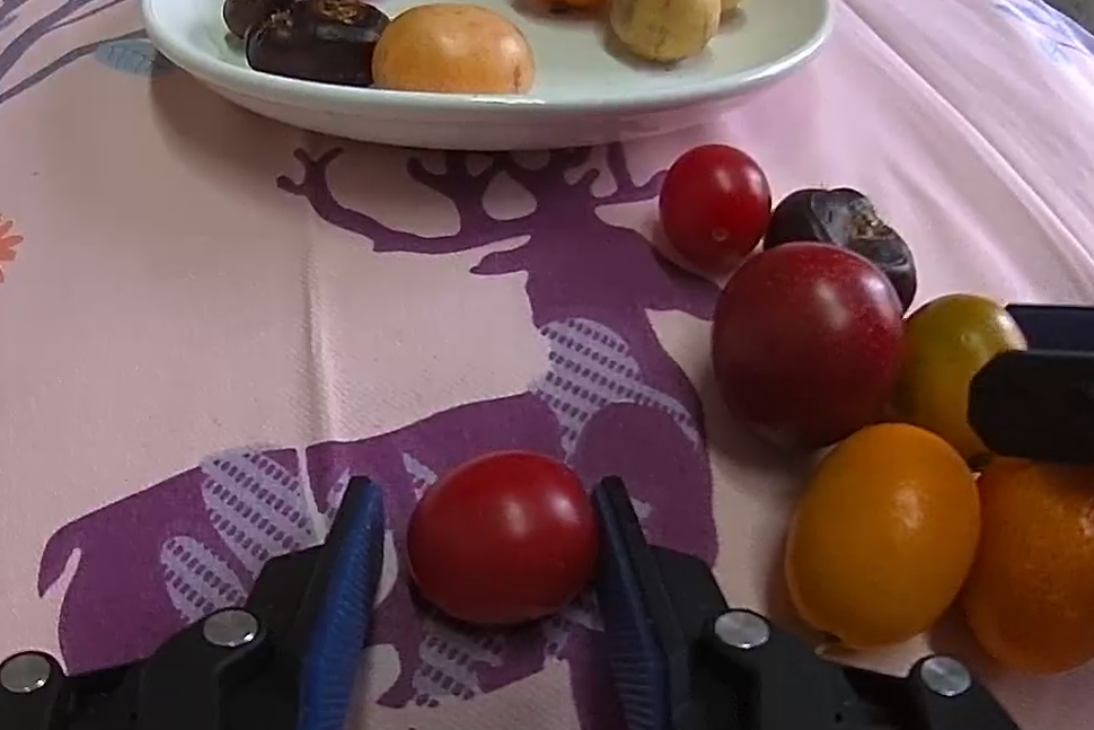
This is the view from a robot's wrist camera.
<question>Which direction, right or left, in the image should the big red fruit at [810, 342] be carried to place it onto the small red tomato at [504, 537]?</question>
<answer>Left</answer>
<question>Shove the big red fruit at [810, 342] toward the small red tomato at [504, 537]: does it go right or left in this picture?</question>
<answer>Left</answer>
